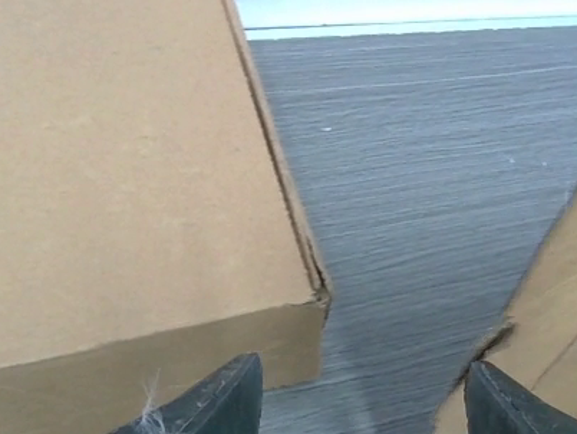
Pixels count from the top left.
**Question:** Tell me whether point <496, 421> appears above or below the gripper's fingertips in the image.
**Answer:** below

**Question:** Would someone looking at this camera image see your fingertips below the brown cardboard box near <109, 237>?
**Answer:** yes

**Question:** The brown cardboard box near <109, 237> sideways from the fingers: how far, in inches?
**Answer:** left 3.5 in

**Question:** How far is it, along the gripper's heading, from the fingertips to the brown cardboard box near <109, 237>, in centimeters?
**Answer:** 6.1 cm

